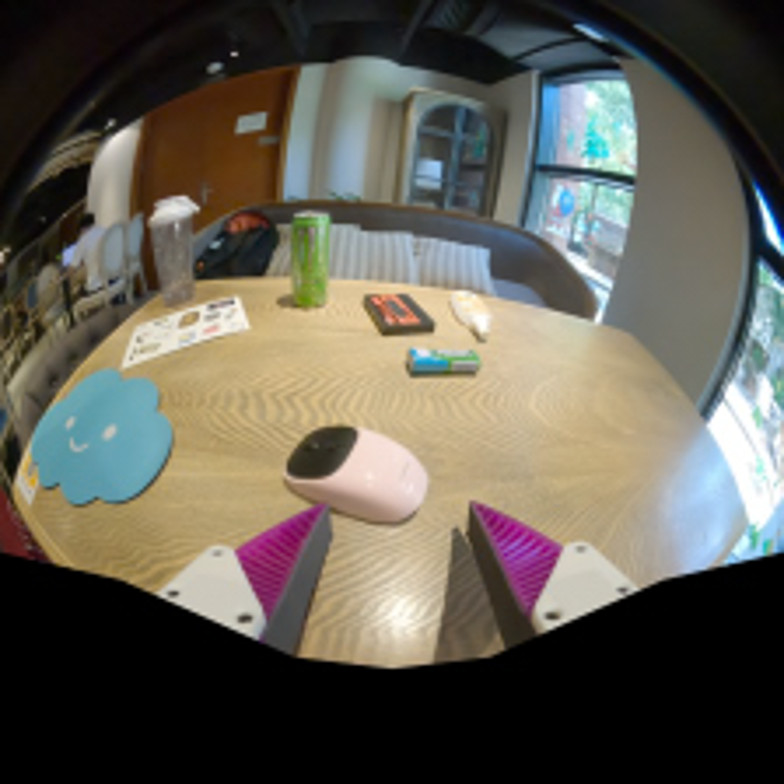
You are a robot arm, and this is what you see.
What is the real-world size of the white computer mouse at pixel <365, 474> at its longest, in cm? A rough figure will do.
Roughly 10 cm.
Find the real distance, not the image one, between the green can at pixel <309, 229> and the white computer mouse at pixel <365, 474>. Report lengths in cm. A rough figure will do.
Roughly 36 cm.
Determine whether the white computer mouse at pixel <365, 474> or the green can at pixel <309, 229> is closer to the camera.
The white computer mouse.
